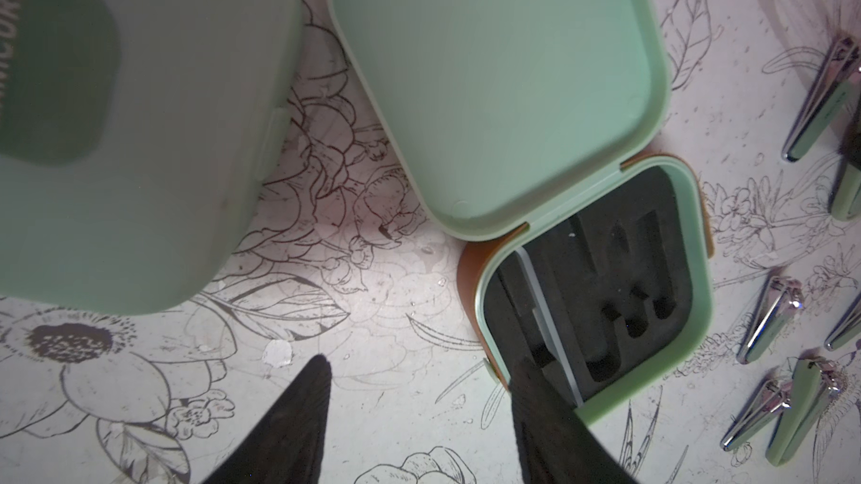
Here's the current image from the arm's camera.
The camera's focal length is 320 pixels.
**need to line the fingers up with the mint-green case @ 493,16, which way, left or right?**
right

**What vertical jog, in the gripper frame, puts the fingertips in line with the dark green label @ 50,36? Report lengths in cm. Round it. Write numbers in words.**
up: nine centimetres

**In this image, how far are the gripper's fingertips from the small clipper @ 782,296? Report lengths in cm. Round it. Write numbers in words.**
twenty-three centimetres

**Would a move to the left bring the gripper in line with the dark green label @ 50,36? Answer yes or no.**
yes

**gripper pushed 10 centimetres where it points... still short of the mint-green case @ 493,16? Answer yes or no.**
no

